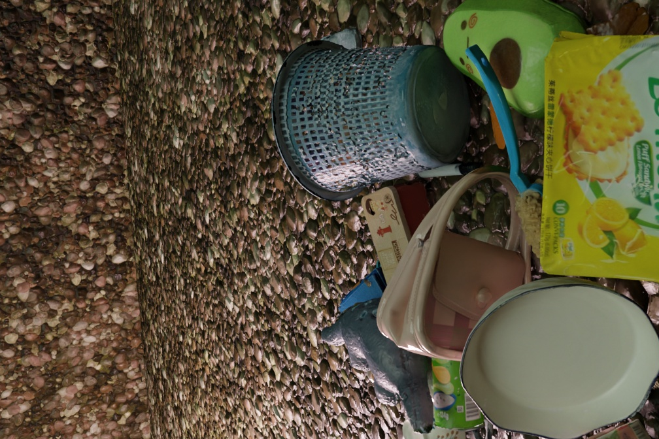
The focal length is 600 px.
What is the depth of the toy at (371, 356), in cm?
89.7
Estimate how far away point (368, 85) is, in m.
0.944
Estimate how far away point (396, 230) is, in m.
0.865
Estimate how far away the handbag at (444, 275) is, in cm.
70.9
